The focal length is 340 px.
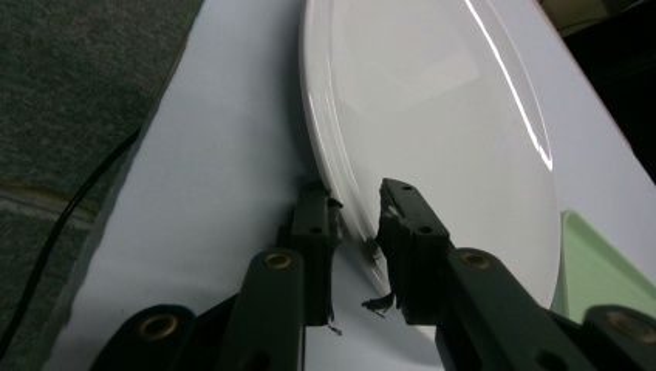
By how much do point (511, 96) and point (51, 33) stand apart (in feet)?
2.176

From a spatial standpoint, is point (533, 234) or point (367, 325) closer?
point (367, 325)

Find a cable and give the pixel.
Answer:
(70, 209)

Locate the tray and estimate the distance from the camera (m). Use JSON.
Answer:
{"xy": [599, 262], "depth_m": 0.306}

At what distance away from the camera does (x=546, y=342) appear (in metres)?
0.048

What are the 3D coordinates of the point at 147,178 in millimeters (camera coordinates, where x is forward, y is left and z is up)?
(77, 42, 2)

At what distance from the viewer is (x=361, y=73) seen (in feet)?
0.421

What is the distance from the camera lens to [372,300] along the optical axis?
10.3 cm

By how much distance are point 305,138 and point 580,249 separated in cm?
28.7

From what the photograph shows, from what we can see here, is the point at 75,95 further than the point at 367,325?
Yes

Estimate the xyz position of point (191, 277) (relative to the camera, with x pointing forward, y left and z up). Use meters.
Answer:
(0.079, 0.032, -0.022)

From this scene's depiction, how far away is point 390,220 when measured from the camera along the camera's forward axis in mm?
84

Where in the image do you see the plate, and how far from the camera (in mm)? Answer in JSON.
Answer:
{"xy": [433, 132], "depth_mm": 163}

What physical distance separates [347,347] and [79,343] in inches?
2.76

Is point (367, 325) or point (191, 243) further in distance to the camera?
point (367, 325)

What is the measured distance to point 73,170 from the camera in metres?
0.507

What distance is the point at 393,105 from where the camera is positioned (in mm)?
141

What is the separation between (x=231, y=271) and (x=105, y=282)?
0.027m

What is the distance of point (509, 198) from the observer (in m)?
0.201

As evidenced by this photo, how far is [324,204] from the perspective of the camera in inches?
3.21
